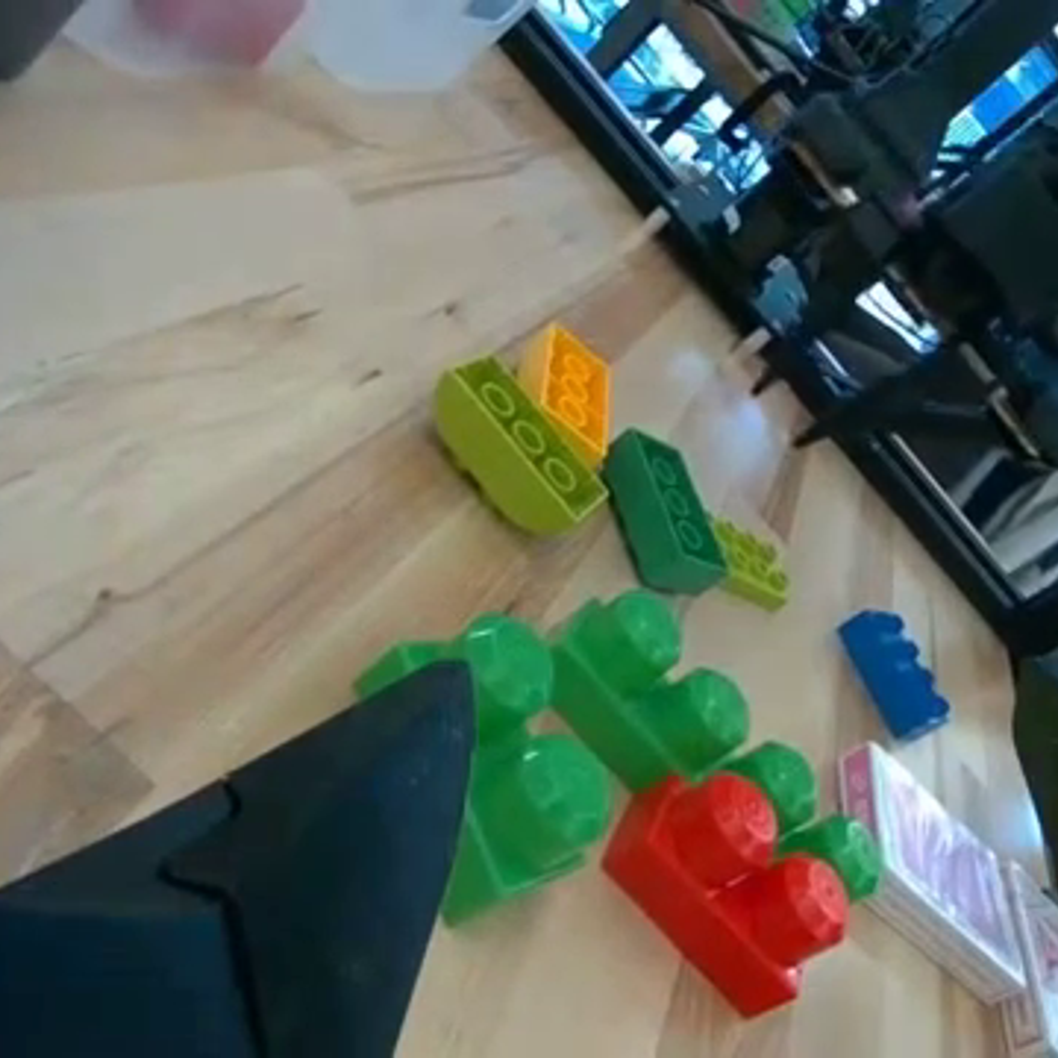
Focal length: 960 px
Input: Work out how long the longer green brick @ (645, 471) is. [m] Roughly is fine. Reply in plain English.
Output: The physical length of the longer green brick @ (645, 471) comes to roughly 0.07 metres.
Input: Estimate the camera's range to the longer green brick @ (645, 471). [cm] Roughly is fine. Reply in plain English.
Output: Looking through the camera, the longer green brick @ (645, 471) is about 37 centimetres away.
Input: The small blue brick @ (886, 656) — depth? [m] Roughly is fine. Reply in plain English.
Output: The range from the camera to the small blue brick @ (886, 656) is 0.48 metres.
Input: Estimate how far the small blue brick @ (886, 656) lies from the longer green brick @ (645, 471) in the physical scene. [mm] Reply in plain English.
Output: As the crow flies, the longer green brick @ (645, 471) to the small blue brick @ (886, 656) is 177 millimetres.
